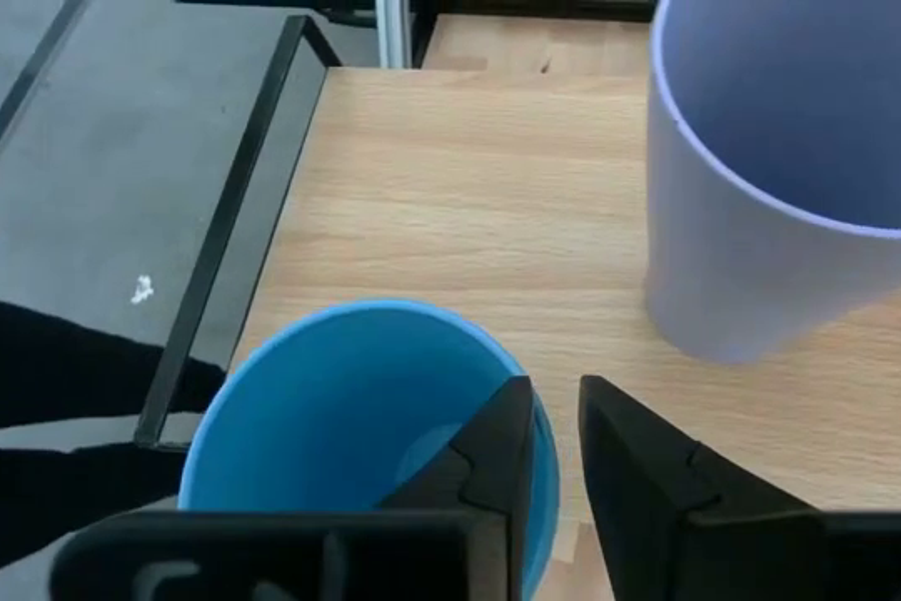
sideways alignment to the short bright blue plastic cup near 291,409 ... left by 6.0cm
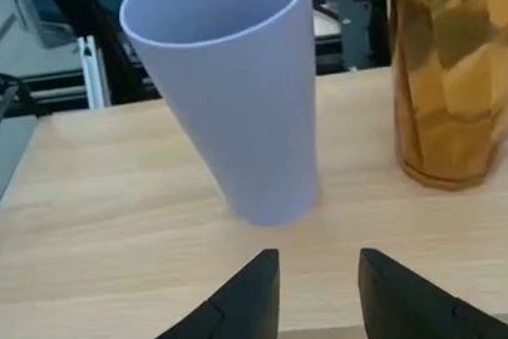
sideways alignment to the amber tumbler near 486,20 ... right by 6.5cm
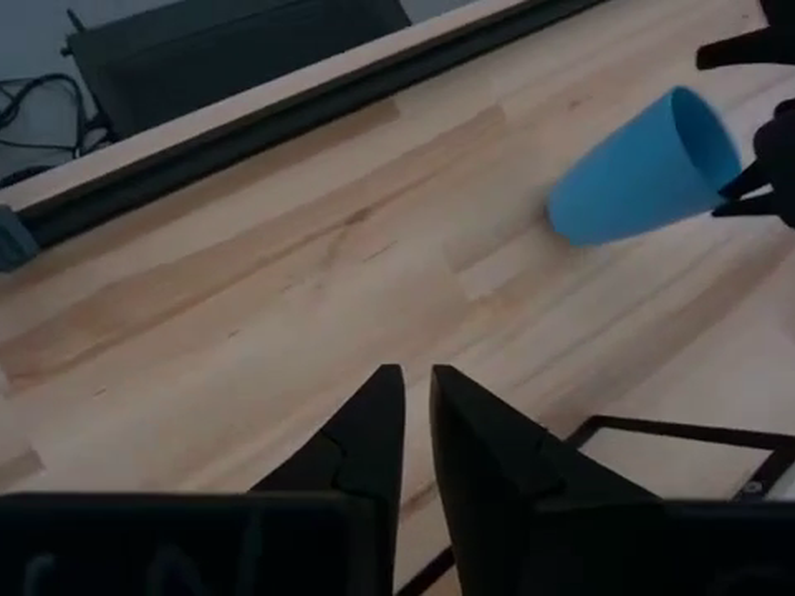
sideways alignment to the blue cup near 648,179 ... right by 15.2cm
